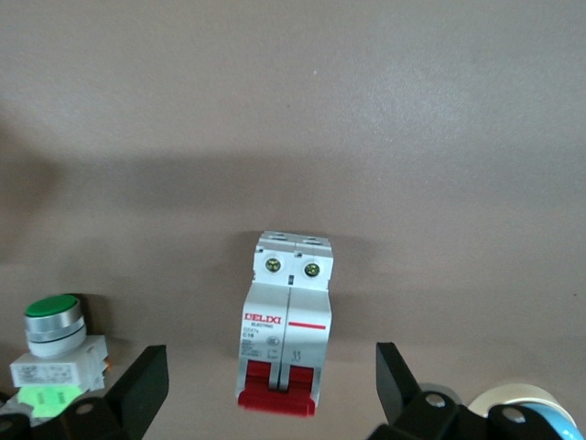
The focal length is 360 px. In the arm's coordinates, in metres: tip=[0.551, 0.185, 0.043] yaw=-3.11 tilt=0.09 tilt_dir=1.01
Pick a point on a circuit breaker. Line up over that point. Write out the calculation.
Circuit breaker: at (286, 333)
Going straight down, the gripper lands at: (271, 350)
Offset right in the image ≈ 0.009 m
Offset up in the image ≈ 0.018 m
Image right, in the arm's axes = (cos(yaw), sin(yaw)) = (cos(-3.11), sin(-3.11)) = (-1.000, -0.032)
Image up, in the arm's axes = (-sin(yaw), cos(yaw)) = (0.032, -1.000)
Move = offset right × image right + offset up × image up = 0.009 × (-1.000, -0.032) + 0.018 × (0.032, -1.000) = (-0.008, -0.018) m
Target = tip + move = (0.551, 0.185) + (-0.008, -0.018) = (0.543, 0.167) m
Distance to move = √((-0.008)² + (-0.018)²) = 0.01970 m
Lined up before moving (within 0.02 m)? 0.01970 < 0.02, so yes
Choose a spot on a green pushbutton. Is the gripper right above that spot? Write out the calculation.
Green pushbutton: at (54, 342)
Going straight down, the gripper lands at: (271, 350)
Offset right in the image ≈ -0.123 m
Offset up in the image ≈ -0.011 m (measured parallel to the ground, though from here the point appears above the landing spot)
Image right, in the arm's axes = (cos(yaw), sin(yaw)) = (cos(-3.11), sin(-3.11)) = (-1.000, -0.032)
Image up, in the arm's axes = (-sin(yaw), cos(yaw)) = (0.032, -1.000)
Move = offset right × image right + offset up × image up = -0.123 × (-1.000, -0.032) + (-0.011) × (0.032, -1.000) = (0.123, 0.015) m
Target = tip + move = (0.551, 0.185) + (0.123, 0.015) = (0.674, 0.200) m
Distance to move = √(0.123² + 0.015²) = 0.124 m
Lined up (within 0.02 m)? 0.124 ≥ 0.02, so no
